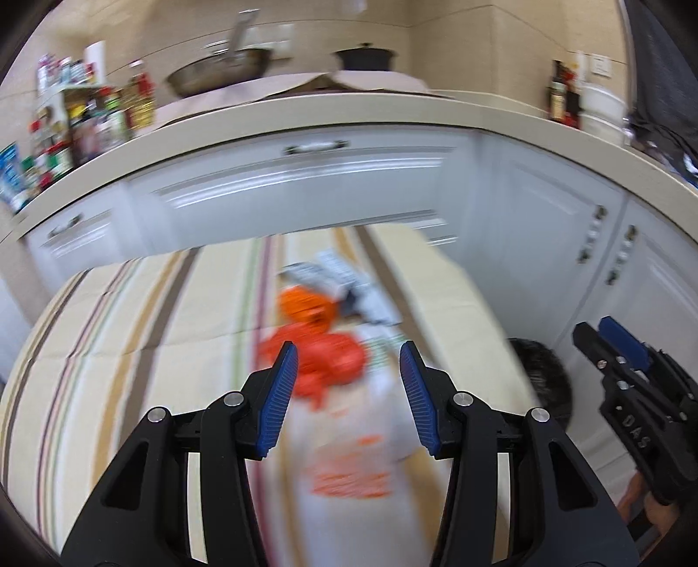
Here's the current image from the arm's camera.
depth of the crumpled orange wrapper located at (332, 362) - 188 mm
Euclidean distance the crumpled orange wrapper located at (332, 362) to the striped tablecloth located at (131, 314) - 303 mm
sensor-to-spot at pixel (373, 480) distance - 140 mm
the striped tablecloth located at (131, 314) or the dark bin located at (545, 375) in front - the striped tablecloth
depth reading for the spot at pixel (376, 401) - 198 mm
far object the spot at pixel (377, 384) vs the spot at pixel (306, 191) - the spot at pixel (306, 191)
the spot at pixel (449, 366) distance from viewpoint - 219 mm
farther object (the spot at pixel (217, 369) | the spot at pixel (518, 317)) - the spot at pixel (518, 317)
